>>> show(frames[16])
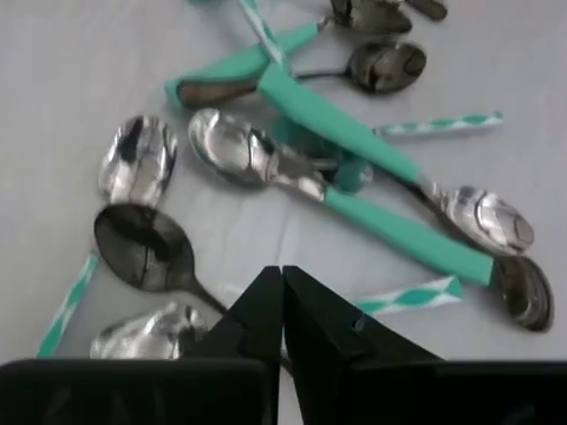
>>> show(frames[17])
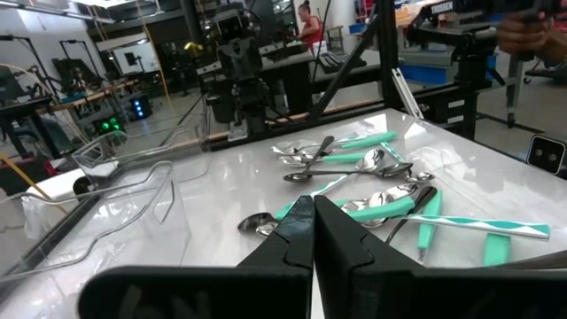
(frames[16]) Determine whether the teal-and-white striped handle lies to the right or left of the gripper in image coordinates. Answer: left
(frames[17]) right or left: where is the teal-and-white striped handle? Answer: right
